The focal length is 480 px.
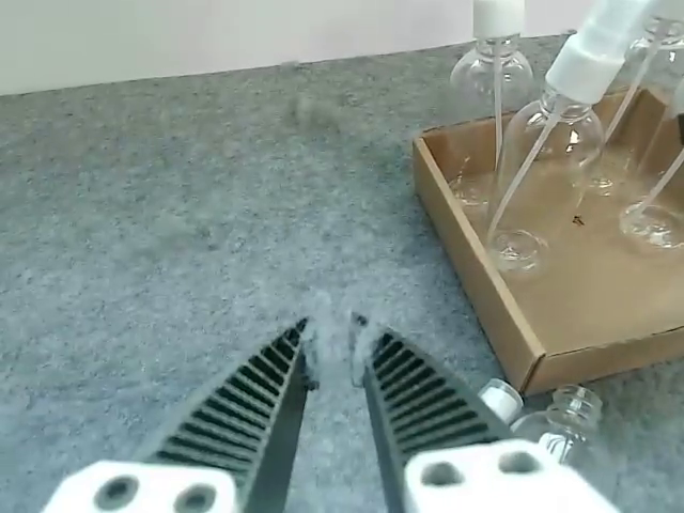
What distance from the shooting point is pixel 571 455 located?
20.7 cm

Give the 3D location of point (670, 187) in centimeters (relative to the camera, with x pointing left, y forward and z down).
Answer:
(-19.7, 29.0, -4.1)

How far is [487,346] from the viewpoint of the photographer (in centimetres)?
24.2

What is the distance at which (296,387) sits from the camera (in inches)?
4.45

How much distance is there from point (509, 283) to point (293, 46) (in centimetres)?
27.7

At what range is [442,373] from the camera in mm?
103

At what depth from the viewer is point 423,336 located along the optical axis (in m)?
0.249

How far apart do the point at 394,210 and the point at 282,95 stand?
156 mm

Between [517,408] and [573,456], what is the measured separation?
0.029 metres

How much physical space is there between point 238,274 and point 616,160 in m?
0.249

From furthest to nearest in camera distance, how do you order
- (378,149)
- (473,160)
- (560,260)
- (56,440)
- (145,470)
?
(378,149), (473,160), (560,260), (56,440), (145,470)

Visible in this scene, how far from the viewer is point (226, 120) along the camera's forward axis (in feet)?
1.238

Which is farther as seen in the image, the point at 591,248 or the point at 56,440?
the point at 591,248

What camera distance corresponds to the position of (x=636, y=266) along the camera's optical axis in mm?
262

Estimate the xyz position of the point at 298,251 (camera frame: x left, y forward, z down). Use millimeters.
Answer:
(26, 290, -2)

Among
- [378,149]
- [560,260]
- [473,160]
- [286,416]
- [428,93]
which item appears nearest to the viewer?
[286,416]

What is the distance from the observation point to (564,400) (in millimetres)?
222

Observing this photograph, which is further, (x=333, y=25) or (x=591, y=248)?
(x=333, y=25)

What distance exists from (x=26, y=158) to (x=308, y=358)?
35.4 centimetres

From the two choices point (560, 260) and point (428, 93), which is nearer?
point (560, 260)

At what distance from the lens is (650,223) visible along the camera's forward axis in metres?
0.279

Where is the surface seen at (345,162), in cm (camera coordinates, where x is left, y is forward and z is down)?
(-0.3, 33.6, -6.5)

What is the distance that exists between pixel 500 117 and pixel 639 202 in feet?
0.369
